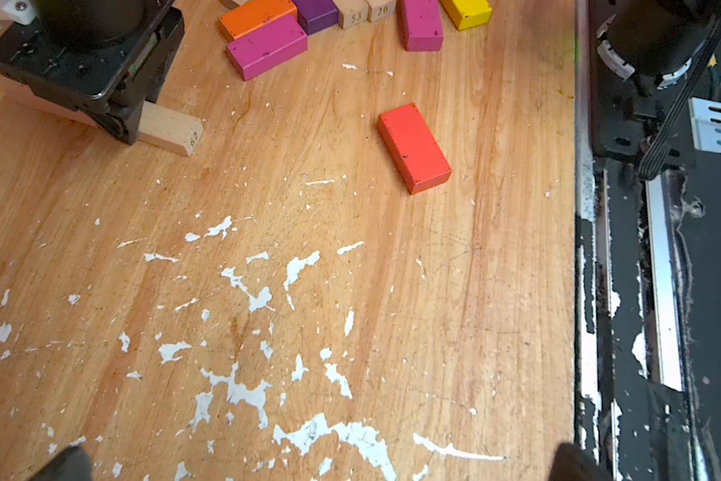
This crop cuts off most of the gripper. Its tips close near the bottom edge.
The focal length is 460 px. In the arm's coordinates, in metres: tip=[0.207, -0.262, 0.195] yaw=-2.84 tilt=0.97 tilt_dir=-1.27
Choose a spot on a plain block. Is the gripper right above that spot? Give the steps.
Plain block: at (277, 42)
Going straight down, the gripper lands at: (321, 471)
Error right in the picture ≈ -0.032 m
Error up in the picture ≈ 0.284 m
Picture right, in the arm's axes = (cos(yaw), sin(yaw)) = (cos(-2.84), sin(-2.84)) = (-0.955, -0.297)
Picture up, in the arm's axes = (-sin(yaw), cos(yaw)) = (0.297, -0.955)
Move = error right × picture right + error up × picture up = -0.032 × (-0.955, -0.297) + 0.284 × (0.297, -0.955) = (0.115, -0.262) m
Target = tip + move = (0.207, -0.262) + (0.115, -0.262) = (0.322, -0.524) m
Length of the move = √(0.115² + (-0.262)²) = 0.286 m
Lined up (within 0.02 m)? 0.286 ≥ 0.02, so no
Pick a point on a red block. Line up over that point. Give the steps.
Red block: at (414, 148)
Going straight down, the gripper lands at: (321, 471)
Error right in the picture ≈ 0.069 m
Error up in the picture ≈ 0.190 m
Picture right, in the arm's axes = (cos(yaw), sin(yaw)) = (cos(-2.84), sin(-2.84)) = (-0.955, -0.297)
Picture up, in the arm's axes = (-sin(yaw), cos(yaw)) = (0.297, -0.955)
Move = error right × picture right + error up × picture up = 0.069 × (-0.955, -0.297) + 0.190 × (0.297, -0.955) = (-0.009, -0.202) m
Target = tip + move = (0.207, -0.262) + (-0.009, -0.202) = (0.198, -0.464) m
Length of the move = √((-0.009)² + (-0.202)²) = 0.202 m
Lined up already (within 0.02 m)? 0.202 ≥ 0.02, so no
